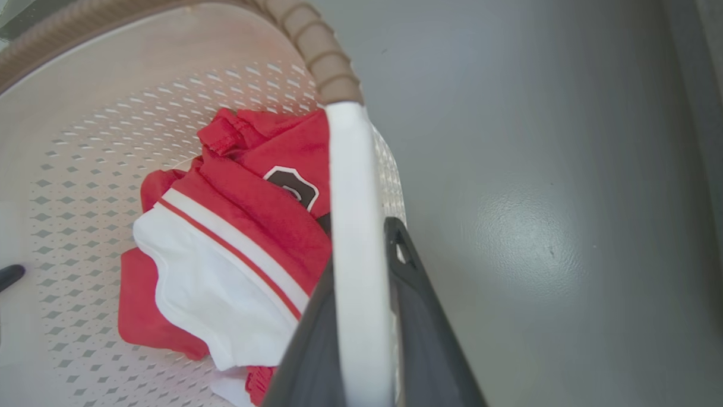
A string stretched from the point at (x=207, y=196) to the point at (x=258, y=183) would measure 1 in.
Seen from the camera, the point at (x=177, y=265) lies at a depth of 6 in.
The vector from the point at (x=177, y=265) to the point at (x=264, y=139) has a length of 3 in.
